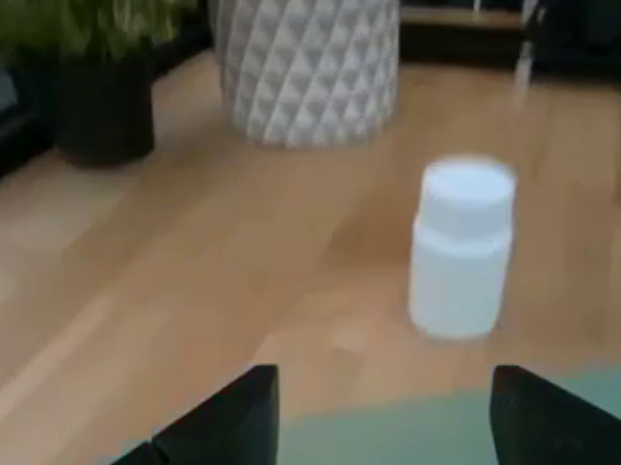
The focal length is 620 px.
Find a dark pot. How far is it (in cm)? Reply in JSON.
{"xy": [89, 94], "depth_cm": 37.4}
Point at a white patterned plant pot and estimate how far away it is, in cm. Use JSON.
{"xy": [307, 0], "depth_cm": 36.5}
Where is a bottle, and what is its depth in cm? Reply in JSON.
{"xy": [464, 219], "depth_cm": 23.3}
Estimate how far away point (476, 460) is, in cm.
16.9
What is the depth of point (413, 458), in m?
0.16
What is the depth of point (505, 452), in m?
0.10
